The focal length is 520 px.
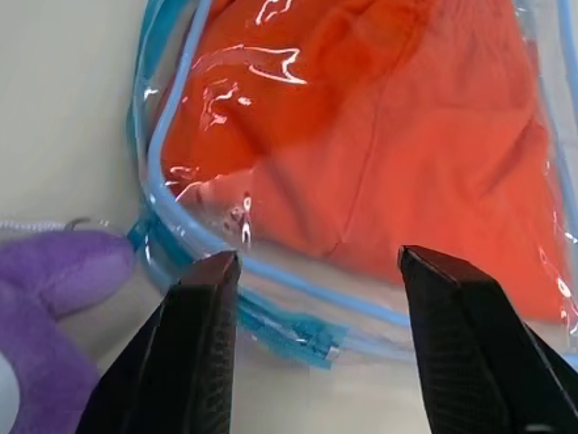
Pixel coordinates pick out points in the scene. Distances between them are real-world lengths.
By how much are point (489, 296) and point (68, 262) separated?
0.11 metres

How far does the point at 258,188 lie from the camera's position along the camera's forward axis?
177 mm

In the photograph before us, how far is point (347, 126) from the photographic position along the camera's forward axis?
0.629ft

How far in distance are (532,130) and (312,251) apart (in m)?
0.13

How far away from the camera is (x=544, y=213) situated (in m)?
0.22

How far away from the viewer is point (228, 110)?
0.18m

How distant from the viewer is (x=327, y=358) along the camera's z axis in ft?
0.54

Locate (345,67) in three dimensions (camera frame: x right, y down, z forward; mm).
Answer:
(22, -59, 203)

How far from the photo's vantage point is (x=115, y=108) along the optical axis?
20.4 cm

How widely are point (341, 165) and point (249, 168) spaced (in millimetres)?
33

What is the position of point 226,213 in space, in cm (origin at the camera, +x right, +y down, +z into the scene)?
(-2.1, -0.2, 17.4)

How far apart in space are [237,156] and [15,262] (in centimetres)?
7.6

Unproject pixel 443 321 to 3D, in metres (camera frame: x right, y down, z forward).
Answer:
(0.024, 0.016, 0.079)

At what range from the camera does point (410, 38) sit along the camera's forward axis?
220 millimetres

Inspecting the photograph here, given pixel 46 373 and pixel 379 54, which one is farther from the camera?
pixel 379 54

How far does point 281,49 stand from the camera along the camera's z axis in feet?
0.65

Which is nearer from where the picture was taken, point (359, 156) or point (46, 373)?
point (46, 373)

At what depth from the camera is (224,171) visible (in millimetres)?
176

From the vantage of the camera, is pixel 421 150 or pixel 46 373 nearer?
pixel 46 373

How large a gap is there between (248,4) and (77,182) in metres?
0.09
